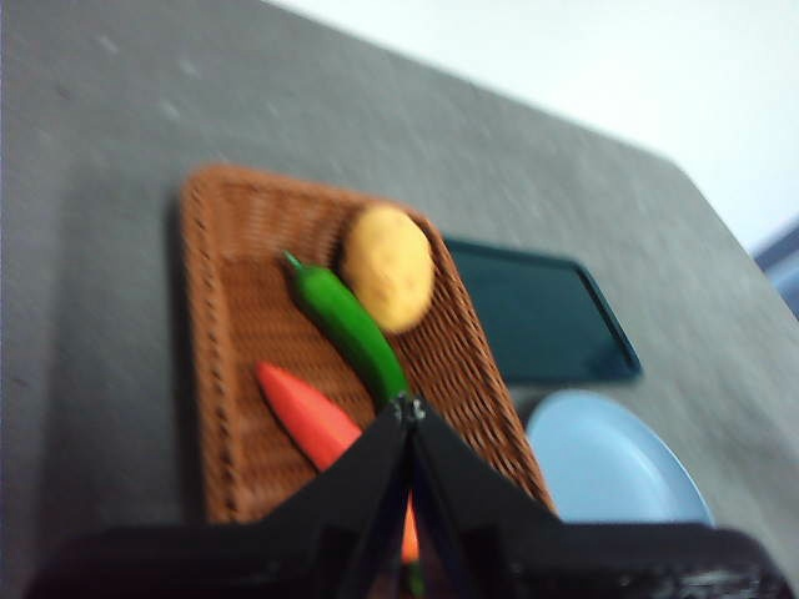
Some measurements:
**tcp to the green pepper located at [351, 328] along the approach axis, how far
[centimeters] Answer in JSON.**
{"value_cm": 23.6}

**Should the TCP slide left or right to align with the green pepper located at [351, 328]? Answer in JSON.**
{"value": "left"}

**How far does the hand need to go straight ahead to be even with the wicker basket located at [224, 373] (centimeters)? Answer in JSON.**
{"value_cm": 14.1}

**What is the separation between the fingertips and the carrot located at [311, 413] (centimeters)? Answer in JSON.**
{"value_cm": 20.7}

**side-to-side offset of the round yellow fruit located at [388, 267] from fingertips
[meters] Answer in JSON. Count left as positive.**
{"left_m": 0.015}

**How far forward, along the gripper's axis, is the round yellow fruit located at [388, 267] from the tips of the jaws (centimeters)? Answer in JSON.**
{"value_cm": 26.0}

